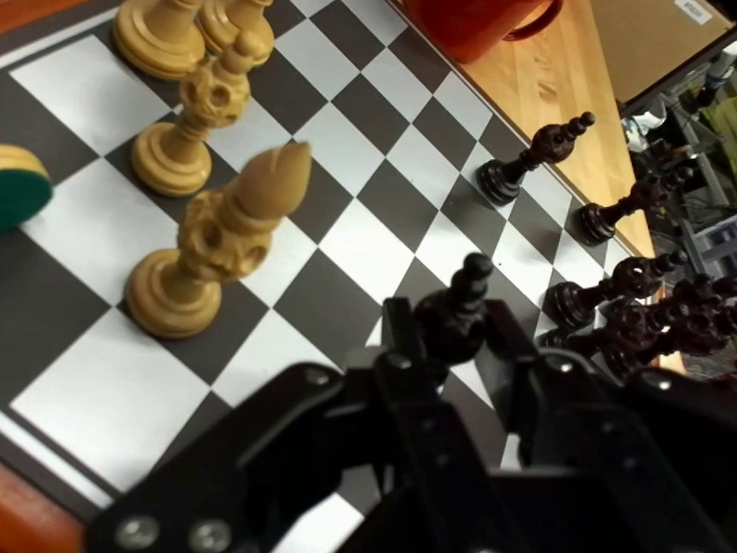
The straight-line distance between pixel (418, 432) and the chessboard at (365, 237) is 160 mm.
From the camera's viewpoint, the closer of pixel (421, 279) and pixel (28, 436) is pixel (28, 436).
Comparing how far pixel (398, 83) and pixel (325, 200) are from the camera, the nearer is pixel (325, 200).
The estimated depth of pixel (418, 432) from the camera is 95 mm.
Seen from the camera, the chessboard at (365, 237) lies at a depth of 249 mm.
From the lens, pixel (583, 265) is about 354 mm away.
